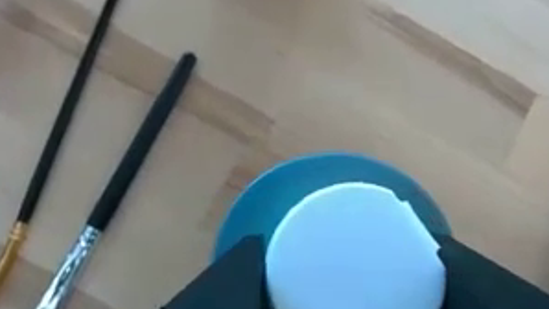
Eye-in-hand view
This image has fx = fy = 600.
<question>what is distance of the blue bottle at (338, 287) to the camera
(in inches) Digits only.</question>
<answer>3.5</answer>
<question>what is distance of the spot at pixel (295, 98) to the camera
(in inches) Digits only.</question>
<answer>10.3</answer>
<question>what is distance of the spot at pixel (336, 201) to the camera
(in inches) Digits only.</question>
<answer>3.6</answer>
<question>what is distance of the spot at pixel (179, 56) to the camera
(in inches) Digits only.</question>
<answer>10.3</answer>
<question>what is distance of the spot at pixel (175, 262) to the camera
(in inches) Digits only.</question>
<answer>9.6</answer>
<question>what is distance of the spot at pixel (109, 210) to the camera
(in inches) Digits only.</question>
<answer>9.5</answer>
